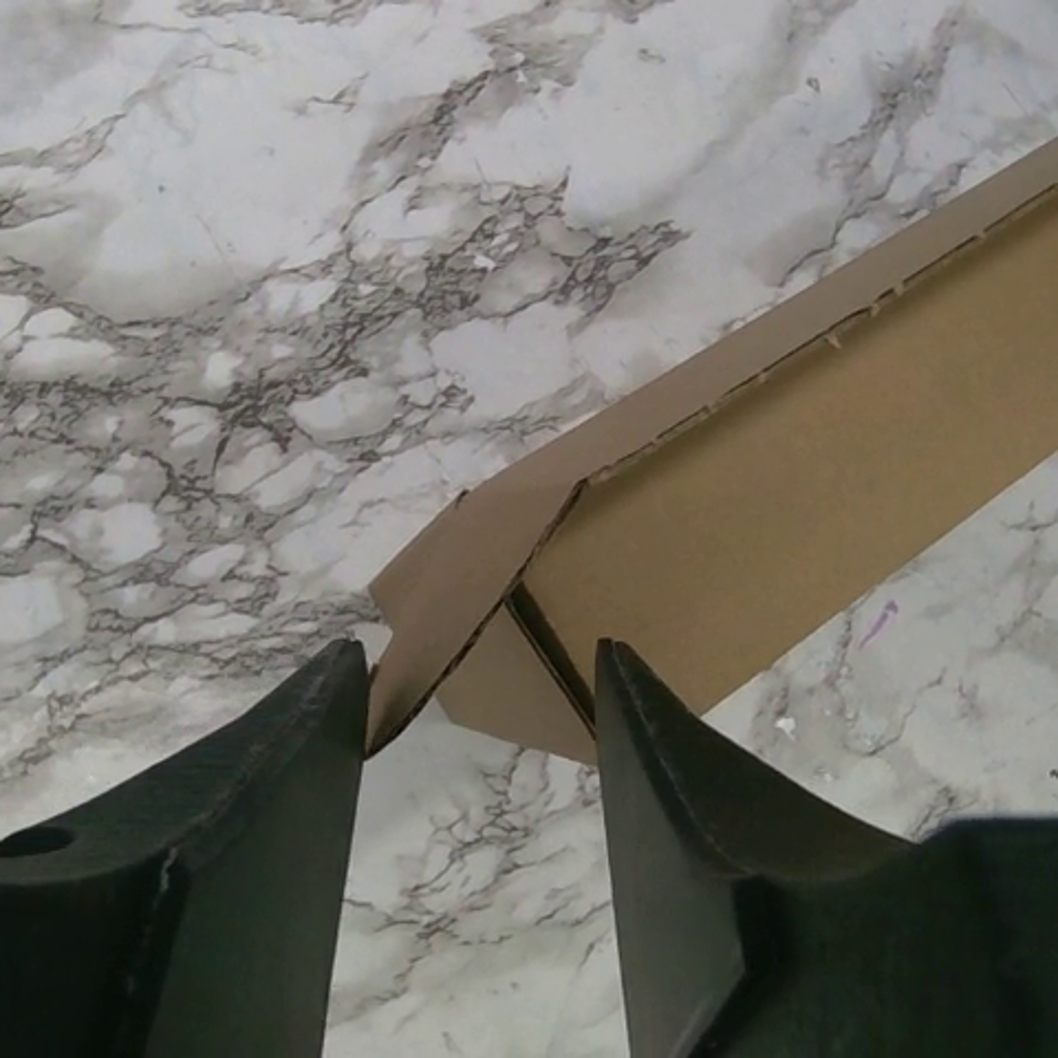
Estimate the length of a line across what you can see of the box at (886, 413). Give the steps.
Real size ~ 6.3 cm
Edges: (811, 289), (954, 525)
Size in the image = sqrt((954 - 811)**2 + (525 - 289)**2) = 276 px
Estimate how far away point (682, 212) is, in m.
0.409
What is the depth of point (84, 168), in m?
0.353
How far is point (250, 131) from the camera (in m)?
0.370
